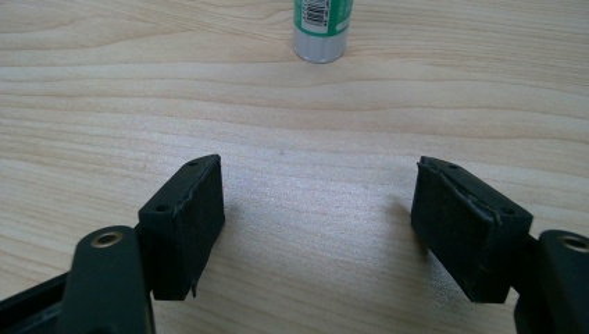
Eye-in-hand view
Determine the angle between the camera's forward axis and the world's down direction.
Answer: 28 degrees.
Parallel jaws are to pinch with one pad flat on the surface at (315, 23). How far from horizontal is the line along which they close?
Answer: 1 degree.
